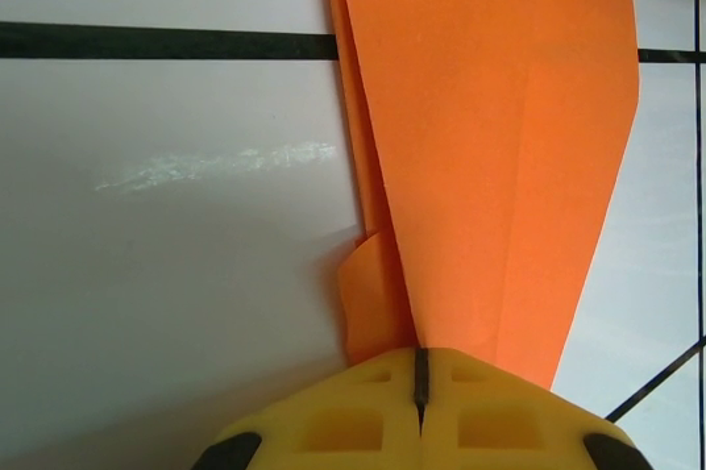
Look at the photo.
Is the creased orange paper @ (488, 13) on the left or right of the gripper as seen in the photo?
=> Right.
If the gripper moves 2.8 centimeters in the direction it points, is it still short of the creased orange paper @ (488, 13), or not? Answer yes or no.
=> Yes.
